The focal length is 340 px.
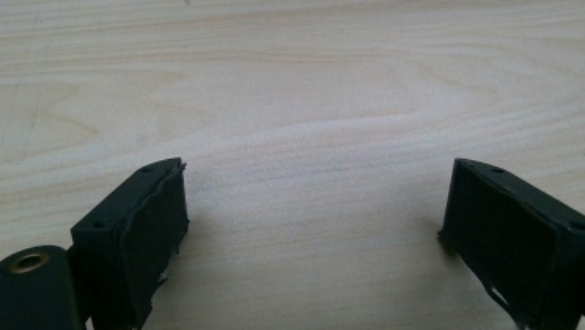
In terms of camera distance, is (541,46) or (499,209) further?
(541,46)

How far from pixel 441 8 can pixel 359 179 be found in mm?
117

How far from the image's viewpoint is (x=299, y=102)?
0.502 feet

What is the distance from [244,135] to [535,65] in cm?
14.6

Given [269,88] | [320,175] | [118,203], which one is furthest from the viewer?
[269,88]

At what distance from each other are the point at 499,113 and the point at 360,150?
67mm

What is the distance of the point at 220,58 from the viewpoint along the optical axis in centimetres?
16.4

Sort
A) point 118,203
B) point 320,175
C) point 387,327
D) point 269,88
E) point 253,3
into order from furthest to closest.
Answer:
point 253,3 → point 269,88 → point 320,175 → point 387,327 → point 118,203

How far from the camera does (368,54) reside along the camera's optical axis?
16.8cm

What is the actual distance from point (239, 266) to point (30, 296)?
7.2 centimetres

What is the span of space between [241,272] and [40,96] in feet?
0.396

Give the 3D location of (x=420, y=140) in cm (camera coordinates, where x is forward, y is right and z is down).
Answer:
(14.5, 5.4, -1.0)

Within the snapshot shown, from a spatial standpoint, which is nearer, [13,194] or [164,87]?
[13,194]

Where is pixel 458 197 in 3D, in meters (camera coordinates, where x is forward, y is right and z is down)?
(0.093, 0.045, 0.009)

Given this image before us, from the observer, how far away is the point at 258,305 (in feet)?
0.370

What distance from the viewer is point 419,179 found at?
0.136m

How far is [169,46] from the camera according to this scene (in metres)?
0.167

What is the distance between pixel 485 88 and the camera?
15.9 cm

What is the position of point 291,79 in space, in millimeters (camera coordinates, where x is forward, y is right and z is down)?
(160, 0, -40)

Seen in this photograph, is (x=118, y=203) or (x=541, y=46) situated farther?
(x=541, y=46)

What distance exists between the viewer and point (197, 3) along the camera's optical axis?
0.182m

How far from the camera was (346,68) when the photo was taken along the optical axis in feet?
0.536

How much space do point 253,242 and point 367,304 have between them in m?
0.044
